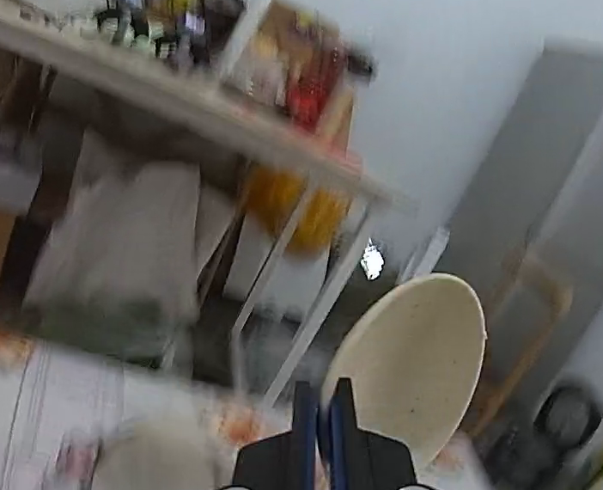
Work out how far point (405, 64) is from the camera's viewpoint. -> ~2.21 meters
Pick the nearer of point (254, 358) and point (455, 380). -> point (455, 380)
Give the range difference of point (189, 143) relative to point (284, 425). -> ~1.32 meters
